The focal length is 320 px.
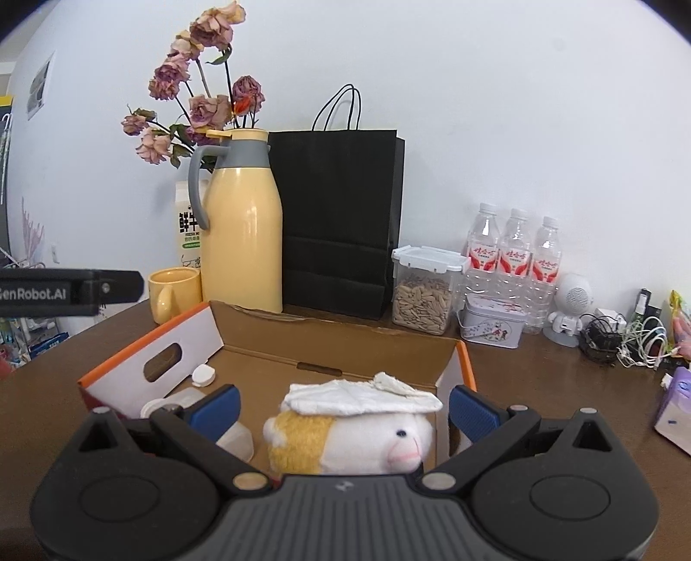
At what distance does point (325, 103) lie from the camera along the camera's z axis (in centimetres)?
57.0

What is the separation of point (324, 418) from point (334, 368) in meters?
0.189

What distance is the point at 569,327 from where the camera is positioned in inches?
20.57

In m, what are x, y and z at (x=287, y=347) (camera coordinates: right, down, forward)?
(-0.075, 0.045, 0.407)

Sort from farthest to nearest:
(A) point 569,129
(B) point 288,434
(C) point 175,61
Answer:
(A) point 569,129, (C) point 175,61, (B) point 288,434

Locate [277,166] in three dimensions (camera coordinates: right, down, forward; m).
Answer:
(-0.130, -0.274, 0.551)

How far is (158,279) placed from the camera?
0.503 meters

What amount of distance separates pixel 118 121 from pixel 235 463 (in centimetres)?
121.6

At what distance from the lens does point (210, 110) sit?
0.429m

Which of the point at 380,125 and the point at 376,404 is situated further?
the point at 380,125

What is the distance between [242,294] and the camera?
484mm

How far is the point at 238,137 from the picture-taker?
1.361ft

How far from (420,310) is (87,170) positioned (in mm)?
1304

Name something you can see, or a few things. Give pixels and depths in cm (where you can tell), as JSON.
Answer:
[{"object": "tissue pack", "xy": [673, 410]}, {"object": "small white cap", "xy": [203, 375], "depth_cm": 34.8}, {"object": "folded white cloth", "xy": [362, 397], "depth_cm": 22.4}, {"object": "translucent plastic container", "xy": [236, 440]}]

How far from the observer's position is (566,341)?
20.42 inches

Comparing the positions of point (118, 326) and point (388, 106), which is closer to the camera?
point (118, 326)

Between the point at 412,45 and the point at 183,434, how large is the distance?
0.718m

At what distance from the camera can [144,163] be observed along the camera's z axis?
0.758 meters
